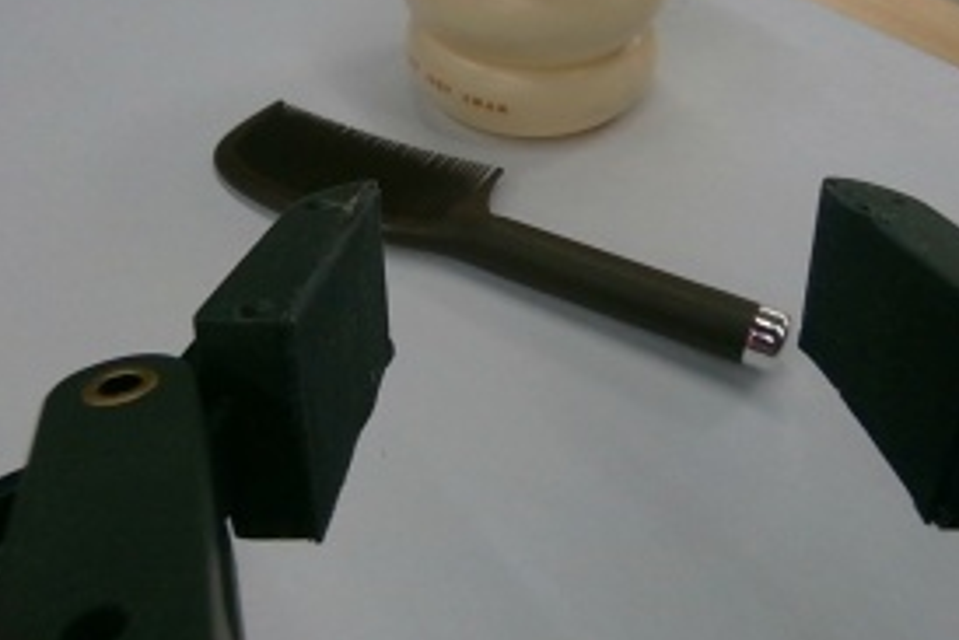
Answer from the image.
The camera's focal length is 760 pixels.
[request] To slide the comb to the horizontal centre of the photo, which way should it move, right or left?
1) right
2) left
[reply] 1
[request] Compared with the handle, does the comb have more room between it and the photo's top edge?
1) no
2) yes
[reply] 1
[request] Scanning the image column by column from left to right, which do you reach first, the handle or the comb?
1) the handle
2) the comb
[reply] 2
[request] Cutting the print down the middle and keeping only the left piece, would you still have most of the handle?
1) no
2) yes
[reply] 1
[request] If a level laser beam moves downward across the image from its top, which of the handle or the comb does it cross first?
1) the handle
2) the comb
[reply] 2
